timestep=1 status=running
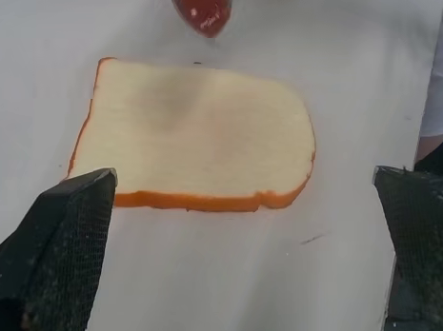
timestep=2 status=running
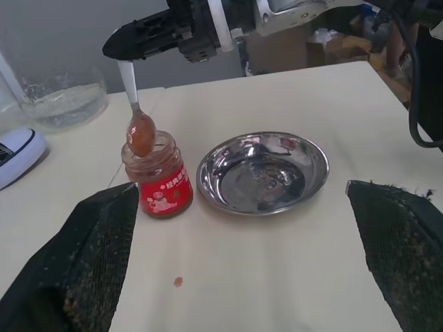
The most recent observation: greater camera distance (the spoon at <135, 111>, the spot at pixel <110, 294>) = the spoon at <135, 111>
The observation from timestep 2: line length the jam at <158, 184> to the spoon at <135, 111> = 2.9 inches
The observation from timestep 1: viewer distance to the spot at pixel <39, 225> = 2.7 inches
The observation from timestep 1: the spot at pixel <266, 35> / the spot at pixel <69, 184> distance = 10.3 inches
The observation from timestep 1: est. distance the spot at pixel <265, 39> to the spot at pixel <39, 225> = 10.7 inches
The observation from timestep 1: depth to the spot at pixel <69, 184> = 3.3 inches
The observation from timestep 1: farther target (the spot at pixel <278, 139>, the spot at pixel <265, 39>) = the spot at pixel <265, 39>
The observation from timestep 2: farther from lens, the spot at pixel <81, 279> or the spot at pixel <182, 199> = the spot at pixel <182, 199>
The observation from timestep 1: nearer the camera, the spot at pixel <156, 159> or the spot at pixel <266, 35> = the spot at pixel <156, 159>
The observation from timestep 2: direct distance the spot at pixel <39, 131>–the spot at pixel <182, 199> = 16.0 inches
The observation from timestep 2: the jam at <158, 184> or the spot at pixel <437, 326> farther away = the jam at <158, 184>
